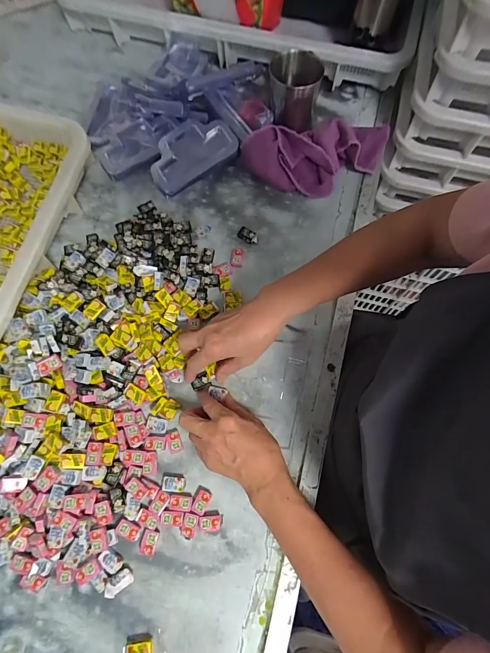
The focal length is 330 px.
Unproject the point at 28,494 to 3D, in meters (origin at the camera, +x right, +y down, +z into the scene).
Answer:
(-0.249, 0.195, 0.365)

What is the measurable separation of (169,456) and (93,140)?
515mm

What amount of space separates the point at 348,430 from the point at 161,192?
45.7 cm

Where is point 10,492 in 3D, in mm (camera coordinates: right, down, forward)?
(-272, 195, 370)

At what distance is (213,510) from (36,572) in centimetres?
20.8

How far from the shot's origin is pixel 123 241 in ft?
1.67

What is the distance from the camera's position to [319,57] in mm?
583

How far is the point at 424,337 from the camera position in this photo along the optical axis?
10.95 inches

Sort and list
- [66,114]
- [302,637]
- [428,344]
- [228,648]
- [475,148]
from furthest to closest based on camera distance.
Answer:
[66,114] > [475,148] > [302,637] > [228,648] > [428,344]

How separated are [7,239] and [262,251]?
0.36 metres

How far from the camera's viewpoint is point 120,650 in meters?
0.34

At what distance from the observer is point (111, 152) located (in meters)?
0.56

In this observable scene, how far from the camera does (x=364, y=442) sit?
0.28 metres

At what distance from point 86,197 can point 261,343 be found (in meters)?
0.40

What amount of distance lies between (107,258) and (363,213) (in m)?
0.40

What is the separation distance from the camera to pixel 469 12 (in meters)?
0.42

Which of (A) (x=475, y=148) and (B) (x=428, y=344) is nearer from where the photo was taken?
(B) (x=428, y=344)

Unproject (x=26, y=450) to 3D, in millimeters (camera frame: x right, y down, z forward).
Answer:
(-263, 152, 389)

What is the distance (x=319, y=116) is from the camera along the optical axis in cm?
62.5

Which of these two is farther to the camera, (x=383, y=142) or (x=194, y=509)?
(x=383, y=142)

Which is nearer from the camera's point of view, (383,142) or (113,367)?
(113,367)

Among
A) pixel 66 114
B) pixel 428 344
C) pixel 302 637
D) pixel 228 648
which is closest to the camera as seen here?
pixel 428 344

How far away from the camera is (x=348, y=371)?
17.76 inches
